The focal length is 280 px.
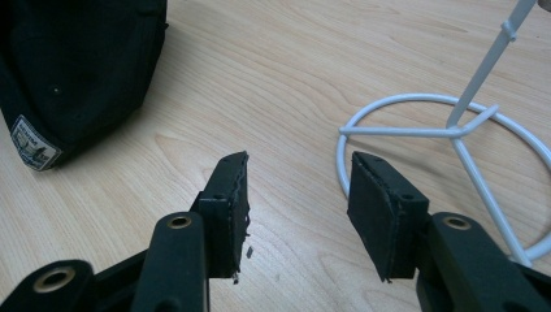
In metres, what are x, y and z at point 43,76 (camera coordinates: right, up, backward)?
(-0.145, 0.050, -0.176)

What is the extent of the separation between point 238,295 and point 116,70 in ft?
0.549

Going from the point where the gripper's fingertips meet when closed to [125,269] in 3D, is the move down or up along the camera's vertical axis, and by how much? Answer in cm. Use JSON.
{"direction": "down", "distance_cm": 1.8}

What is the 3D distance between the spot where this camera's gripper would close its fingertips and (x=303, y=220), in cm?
6.6

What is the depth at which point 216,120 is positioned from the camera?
227mm

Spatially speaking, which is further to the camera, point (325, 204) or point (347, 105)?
point (347, 105)

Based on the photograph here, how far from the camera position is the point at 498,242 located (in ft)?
0.499

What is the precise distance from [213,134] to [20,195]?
5.52 inches

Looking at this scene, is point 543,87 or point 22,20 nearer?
point 22,20

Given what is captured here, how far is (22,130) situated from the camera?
0.171m

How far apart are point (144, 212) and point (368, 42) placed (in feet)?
0.826

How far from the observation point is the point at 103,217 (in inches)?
7.10

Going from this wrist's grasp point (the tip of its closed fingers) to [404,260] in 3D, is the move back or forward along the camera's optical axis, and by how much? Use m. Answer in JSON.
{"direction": "back", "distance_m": 0.036}

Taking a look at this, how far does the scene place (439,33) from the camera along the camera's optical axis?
280 mm

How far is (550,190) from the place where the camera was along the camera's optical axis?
16.8 cm

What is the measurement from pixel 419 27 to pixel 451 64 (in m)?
0.065

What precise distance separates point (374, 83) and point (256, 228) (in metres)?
0.159

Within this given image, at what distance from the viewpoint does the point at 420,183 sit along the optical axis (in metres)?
0.178

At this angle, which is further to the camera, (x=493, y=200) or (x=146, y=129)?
(x=146, y=129)

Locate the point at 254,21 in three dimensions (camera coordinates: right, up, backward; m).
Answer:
(-0.024, 0.154, -0.324)

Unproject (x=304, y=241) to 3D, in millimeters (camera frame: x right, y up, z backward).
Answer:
(17, -49, -161)

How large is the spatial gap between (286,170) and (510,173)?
0.142 meters

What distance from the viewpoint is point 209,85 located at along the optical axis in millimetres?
257

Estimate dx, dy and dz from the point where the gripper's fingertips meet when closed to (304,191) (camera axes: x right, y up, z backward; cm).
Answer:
(1.0, -1.6, -6.9)

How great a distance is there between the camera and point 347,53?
0.887ft

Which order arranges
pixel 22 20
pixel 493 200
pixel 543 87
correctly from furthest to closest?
pixel 543 87, pixel 22 20, pixel 493 200

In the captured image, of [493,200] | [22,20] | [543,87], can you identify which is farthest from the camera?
[543,87]
